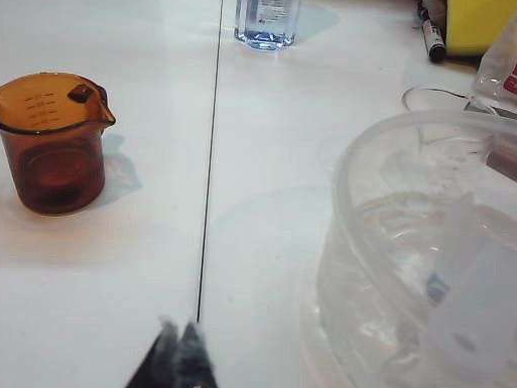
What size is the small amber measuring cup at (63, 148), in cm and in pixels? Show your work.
Actual size ~ 7.9 cm
Opposite edges: (34, 75), (86, 203)
Size in pixels = sqrt((86 - 34)**2 + (203 - 75)**2) = 138 px
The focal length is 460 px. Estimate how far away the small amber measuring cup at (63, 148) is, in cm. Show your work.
Distance = focal length * actual size / size in pixels = 460 * 7.9 / 138 = 26.3 cm
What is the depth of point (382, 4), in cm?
57.4
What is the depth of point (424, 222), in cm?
25.1
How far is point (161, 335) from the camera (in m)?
0.211
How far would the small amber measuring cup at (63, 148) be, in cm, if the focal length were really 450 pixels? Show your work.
Distance = focal length * actual size / size in pixels = 450 * 7.9 / 138 = 25.8 cm
